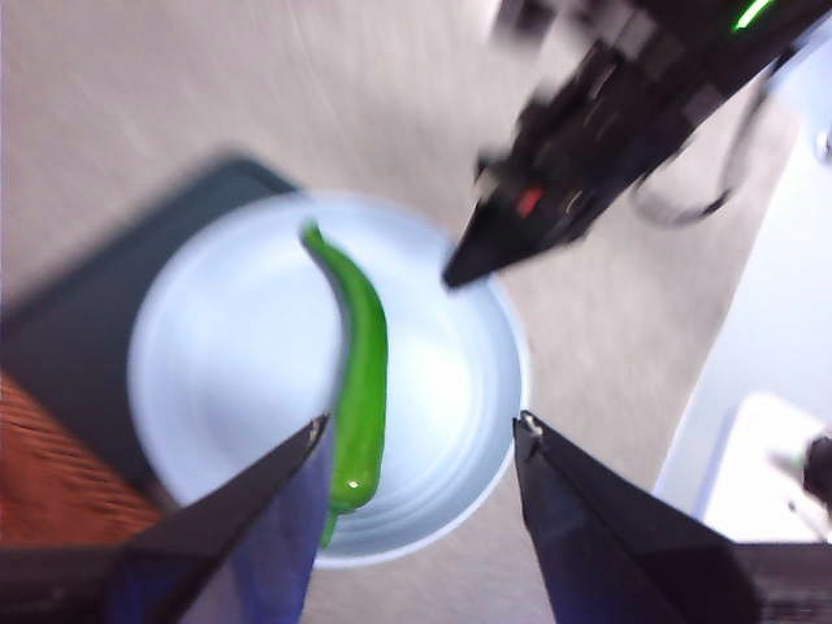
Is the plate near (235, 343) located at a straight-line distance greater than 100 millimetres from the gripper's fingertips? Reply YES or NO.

YES.

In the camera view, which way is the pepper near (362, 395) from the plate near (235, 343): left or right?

Right.

